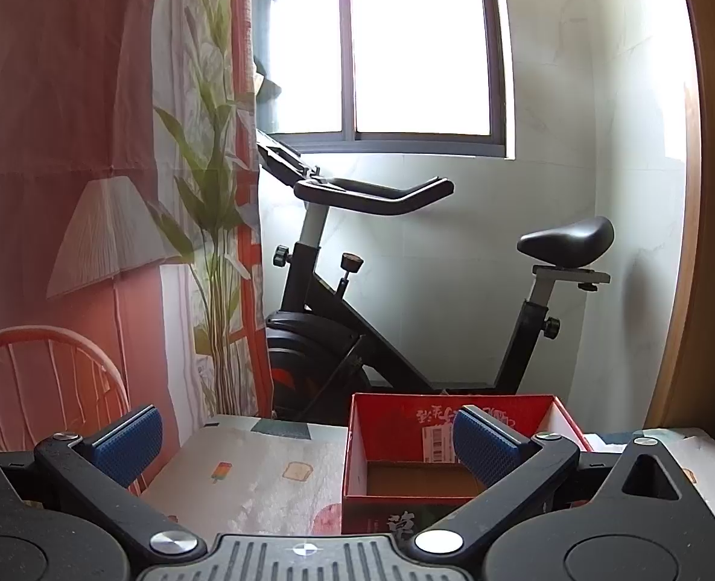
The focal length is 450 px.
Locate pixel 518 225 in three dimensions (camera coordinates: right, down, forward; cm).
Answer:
(47.8, -19.0, 126.2)

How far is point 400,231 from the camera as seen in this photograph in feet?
4.338

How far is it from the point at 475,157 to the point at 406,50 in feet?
1.469

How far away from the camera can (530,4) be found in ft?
3.550

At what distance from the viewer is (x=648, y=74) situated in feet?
2.522

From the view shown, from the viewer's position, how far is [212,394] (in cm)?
78.3

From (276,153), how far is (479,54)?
81.9 centimetres

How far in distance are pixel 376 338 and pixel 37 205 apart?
866 millimetres

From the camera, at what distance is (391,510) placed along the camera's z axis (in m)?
0.407

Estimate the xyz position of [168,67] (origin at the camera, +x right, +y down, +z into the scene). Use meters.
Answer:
(-0.265, -0.328, 0.555)

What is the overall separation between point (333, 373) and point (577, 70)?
3.689ft

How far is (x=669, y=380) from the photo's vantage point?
71.0cm

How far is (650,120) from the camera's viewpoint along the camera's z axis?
2.630 ft

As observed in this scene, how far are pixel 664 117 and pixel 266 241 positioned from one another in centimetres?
114.0

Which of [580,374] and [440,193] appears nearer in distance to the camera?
[440,193]

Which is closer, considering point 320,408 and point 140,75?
point 140,75

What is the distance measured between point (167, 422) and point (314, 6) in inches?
54.96

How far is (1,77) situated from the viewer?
0.900ft

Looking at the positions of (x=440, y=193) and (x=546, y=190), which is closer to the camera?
(x=440, y=193)

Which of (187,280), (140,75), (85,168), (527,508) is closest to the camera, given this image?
(527,508)

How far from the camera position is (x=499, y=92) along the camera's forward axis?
1.291 m

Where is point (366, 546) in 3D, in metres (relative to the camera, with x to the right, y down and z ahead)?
(0.002, 0.037, 0.058)

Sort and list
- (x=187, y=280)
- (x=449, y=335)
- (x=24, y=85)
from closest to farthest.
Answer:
(x=24, y=85) < (x=187, y=280) < (x=449, y=335)
